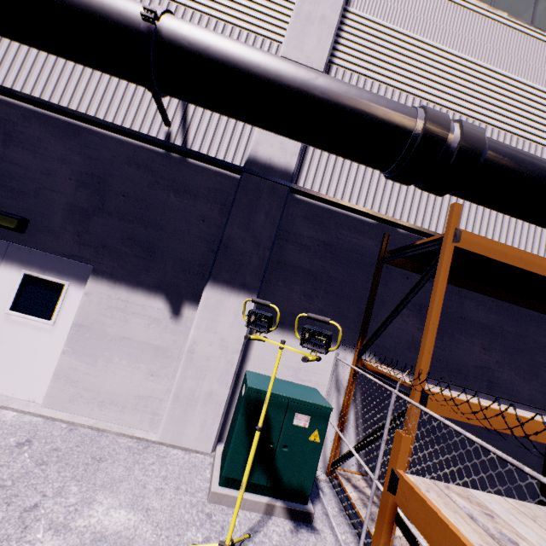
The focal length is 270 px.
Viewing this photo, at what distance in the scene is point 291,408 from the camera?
3939mm

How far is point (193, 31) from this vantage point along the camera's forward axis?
12.7 ft

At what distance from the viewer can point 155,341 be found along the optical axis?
16.1ft

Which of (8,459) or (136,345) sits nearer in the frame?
(8,459)

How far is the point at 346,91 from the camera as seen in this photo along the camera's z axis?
13.4 feet

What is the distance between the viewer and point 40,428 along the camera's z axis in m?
4.14

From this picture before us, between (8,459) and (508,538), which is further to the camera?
(8,459)

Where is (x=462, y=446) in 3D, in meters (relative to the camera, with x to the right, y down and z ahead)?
(3.81, 3.49, 5.48)

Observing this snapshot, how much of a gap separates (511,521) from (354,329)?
14.0ft

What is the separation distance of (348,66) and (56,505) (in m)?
8.63

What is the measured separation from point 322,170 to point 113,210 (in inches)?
162

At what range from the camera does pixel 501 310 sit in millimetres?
5875

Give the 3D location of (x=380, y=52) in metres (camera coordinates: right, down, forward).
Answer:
(2.38, -4.90, 6.07)

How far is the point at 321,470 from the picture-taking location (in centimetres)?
509

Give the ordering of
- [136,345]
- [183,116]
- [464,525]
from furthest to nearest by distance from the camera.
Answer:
[183,116] → [136,345] → [464,525]

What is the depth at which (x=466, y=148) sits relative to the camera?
4.22m

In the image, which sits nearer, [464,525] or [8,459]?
[464,525]

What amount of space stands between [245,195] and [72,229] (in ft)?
10.4

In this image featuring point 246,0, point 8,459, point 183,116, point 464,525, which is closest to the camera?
point 464,525

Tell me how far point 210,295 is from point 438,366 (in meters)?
4.79

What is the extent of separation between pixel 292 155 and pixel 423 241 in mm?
2890

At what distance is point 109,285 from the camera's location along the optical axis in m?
4.91

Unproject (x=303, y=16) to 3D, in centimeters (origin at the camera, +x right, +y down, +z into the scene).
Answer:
(63, -532, 567)
